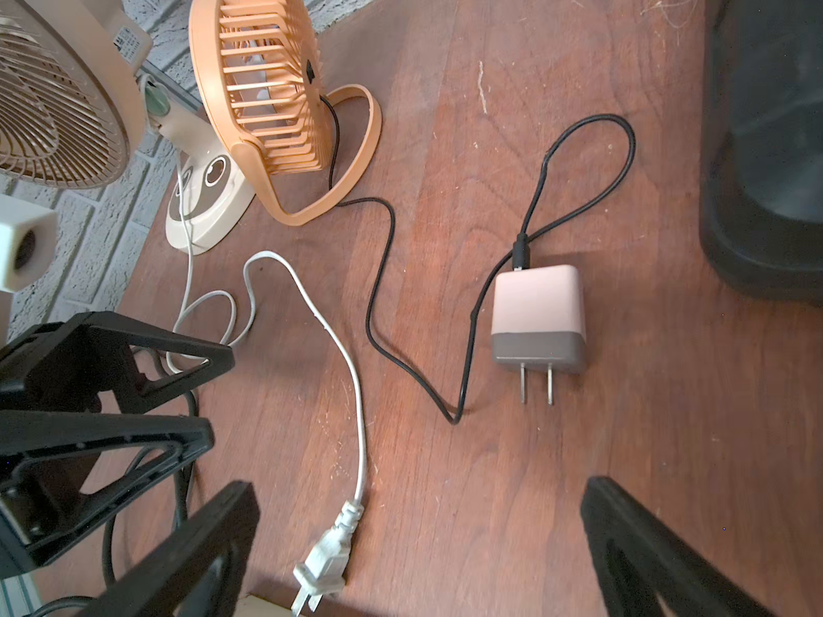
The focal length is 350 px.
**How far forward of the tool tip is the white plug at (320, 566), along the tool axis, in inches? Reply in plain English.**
The along-axis distance from the fingertips to the white plug at (320, 566) works out to 1.9 in.

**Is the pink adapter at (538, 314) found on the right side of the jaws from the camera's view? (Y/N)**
Y.

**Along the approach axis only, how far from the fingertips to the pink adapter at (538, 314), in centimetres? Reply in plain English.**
The forward offset of the pink adapter at (538, 314) from the gripper's fingertips along the gripper's axis is 7.8 cm.

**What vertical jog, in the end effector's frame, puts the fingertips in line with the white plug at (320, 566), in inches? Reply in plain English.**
The up/down move of the end effector in its own frame that lines it up with the white plug at (320, 566) is 4.7 in down.

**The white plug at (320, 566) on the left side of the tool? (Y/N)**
Y.

